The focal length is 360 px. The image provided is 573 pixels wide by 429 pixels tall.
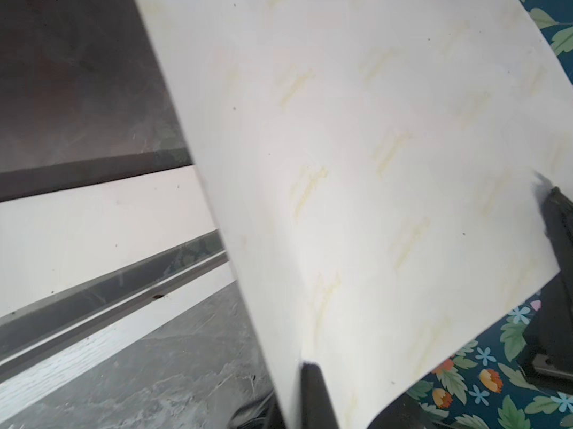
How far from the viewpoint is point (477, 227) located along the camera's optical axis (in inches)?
6.54

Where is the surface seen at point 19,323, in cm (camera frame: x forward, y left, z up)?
(18.6, 12.9, -4.8)

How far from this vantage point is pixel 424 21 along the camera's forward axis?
15.7cm

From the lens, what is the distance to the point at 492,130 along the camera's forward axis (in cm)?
17.4

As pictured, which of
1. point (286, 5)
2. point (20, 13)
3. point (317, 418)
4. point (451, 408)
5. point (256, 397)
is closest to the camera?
point (317, 418)

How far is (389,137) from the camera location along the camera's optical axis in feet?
0.456

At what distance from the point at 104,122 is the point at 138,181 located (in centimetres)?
3.8

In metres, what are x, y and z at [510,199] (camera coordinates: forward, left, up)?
(0.178, -0.116, 0.007)

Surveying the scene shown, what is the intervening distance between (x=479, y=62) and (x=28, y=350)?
10.43 inches

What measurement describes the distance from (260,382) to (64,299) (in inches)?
8.88

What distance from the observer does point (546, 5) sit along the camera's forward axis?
1.400 ft

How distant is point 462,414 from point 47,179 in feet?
2.396

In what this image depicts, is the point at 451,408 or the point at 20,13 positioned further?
the point at 451,408

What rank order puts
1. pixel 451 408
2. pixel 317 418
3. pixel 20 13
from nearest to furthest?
pixel 317 418 < pixel 20 13 < pixel 451 408

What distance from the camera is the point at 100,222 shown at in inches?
8.28

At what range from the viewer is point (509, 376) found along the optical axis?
1.924 feet

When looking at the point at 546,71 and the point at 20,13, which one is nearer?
the point at 20,13

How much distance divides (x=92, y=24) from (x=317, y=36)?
6.15 inches

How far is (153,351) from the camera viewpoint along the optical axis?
26.9 cm

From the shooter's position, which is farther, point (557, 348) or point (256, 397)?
point (256, 397)

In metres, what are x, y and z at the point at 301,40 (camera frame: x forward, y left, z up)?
(0.117, -0.005, 0.055)

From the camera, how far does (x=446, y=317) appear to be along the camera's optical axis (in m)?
0.151

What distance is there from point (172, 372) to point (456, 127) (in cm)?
25.3
